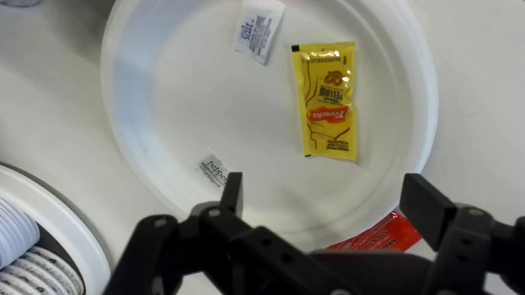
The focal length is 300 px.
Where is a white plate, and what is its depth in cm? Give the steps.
Pixel: (194, 97)
Opposite edges: (111, 124), (436, 124)
Apparent span = 436 - 111 = 325 px
Real span: about 22.1 cm
Distance from the camera = focal length * real span / apparent span = 300 * 22.1 / 325 = 20.4 cm
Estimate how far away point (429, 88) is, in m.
0.166
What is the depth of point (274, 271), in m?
0.080
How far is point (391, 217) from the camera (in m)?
0.227
